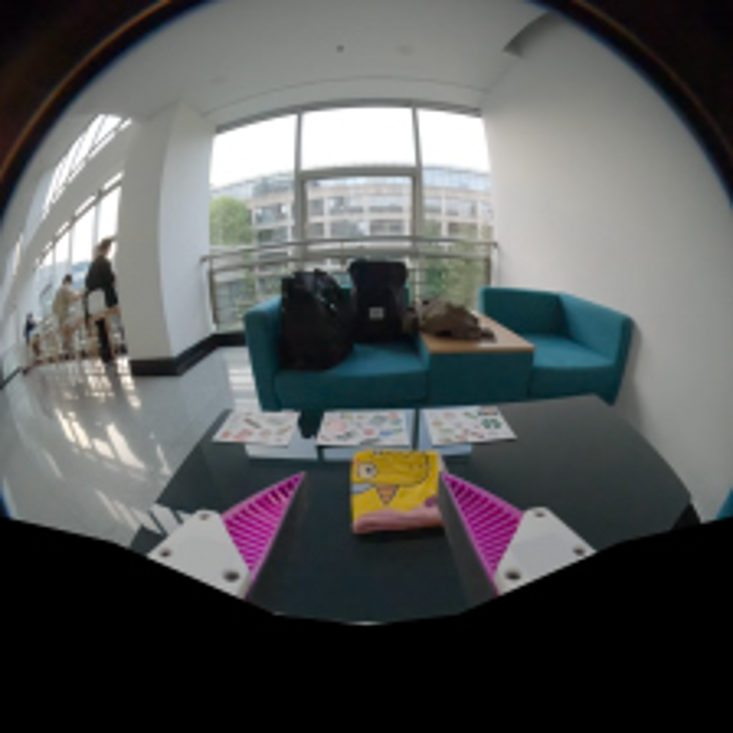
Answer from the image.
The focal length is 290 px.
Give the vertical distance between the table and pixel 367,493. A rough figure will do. Its height is 26 mm.
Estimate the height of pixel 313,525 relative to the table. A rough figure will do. Its height is 0 mm.
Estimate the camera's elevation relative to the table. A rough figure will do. The camera is at 400 mm.
